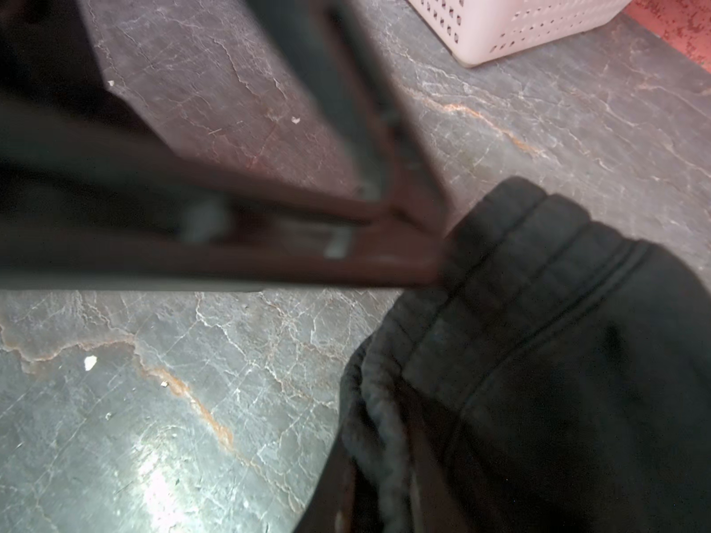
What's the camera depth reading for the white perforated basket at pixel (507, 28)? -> 21.7 cm
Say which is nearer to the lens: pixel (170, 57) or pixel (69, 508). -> pixel (69, 508)
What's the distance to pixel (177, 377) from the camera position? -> 15.8 cm
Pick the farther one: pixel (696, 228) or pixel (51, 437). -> pixel (696, 228)
